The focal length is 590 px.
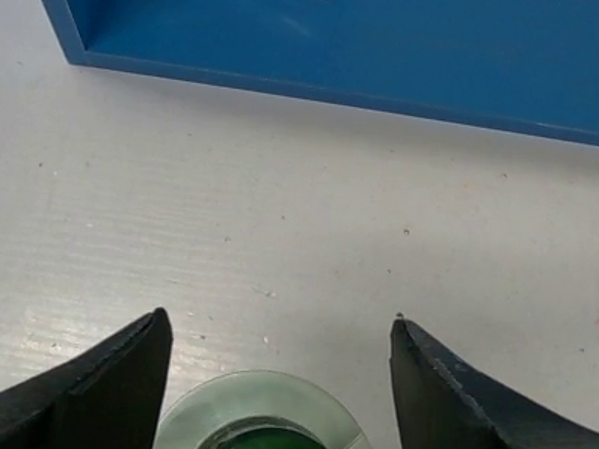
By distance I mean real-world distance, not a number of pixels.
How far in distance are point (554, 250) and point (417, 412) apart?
21.8 centimetres

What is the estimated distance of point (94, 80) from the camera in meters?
0.308

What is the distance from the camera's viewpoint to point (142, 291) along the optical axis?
0.269m

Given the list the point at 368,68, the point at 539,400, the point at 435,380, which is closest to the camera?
the point at 435,380

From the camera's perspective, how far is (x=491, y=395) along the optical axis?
0.303ft

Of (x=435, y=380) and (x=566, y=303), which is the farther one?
(x=566, y=303)

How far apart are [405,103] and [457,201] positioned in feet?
0.192

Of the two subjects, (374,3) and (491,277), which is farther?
(374,3)

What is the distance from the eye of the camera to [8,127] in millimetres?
293

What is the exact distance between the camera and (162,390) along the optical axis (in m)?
0.138

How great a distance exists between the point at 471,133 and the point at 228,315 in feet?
0.532

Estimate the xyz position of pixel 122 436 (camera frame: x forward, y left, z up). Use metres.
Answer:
(0.109, 0.033, -0.040)

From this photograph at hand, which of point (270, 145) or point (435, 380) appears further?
point (270, 145)

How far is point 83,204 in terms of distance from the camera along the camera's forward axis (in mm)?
282

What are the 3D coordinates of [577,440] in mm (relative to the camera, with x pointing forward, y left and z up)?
(72, -35, -27)

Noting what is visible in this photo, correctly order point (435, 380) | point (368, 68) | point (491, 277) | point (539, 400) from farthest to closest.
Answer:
point (368, 68)
point (491, 277)
point (539, 400)
point (435, 380)

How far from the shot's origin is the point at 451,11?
0.337 meters

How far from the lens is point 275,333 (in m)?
0.268

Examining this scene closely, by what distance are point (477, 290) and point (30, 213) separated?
0.710 feet

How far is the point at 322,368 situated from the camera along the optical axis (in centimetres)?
26.4

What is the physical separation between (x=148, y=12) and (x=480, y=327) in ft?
0.762

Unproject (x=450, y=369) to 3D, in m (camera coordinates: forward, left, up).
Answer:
(0.105, -0.027, -0.026)

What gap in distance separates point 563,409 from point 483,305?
2.35 inches
